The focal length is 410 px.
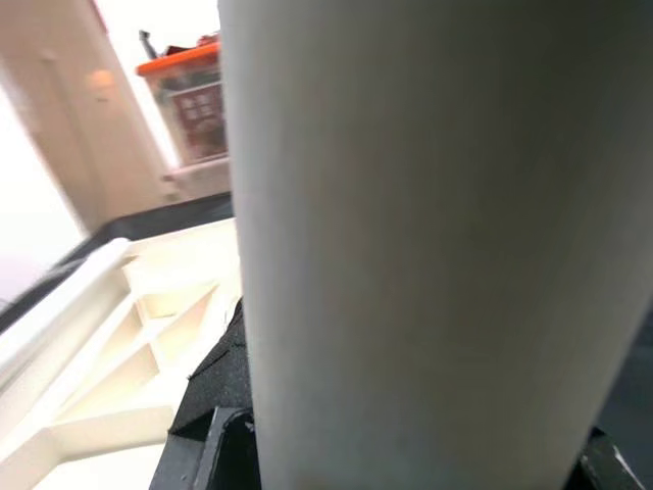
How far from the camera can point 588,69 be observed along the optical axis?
0.04 meters

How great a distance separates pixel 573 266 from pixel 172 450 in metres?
0.06

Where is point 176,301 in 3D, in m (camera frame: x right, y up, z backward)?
(-0.138, -0.054, -0.382)

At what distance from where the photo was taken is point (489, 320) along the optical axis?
46 millimetres

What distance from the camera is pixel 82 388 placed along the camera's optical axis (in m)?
0.30

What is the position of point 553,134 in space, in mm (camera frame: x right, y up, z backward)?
(22, 11, -40)

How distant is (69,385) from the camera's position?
306 millimetres

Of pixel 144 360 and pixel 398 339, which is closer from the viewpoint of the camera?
pixel 398 339

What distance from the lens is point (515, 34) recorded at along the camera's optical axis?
37mm

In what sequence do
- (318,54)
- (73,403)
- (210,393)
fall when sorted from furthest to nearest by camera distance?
(73,403) → (210,393) → (318,54)

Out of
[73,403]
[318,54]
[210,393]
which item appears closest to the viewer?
[318,54]

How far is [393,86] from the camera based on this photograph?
0.132ft

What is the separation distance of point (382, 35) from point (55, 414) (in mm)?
341

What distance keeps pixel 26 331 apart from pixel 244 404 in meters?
0.42

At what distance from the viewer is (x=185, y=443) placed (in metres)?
0.06

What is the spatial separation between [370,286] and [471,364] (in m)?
0.01

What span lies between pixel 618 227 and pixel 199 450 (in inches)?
2.44

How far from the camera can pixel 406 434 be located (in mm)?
54

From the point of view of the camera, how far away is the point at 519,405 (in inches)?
2.04

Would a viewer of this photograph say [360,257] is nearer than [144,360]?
Yes

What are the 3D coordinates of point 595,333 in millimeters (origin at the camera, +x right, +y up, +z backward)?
(32, -11, -49)

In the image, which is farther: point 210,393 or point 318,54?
point 210,393
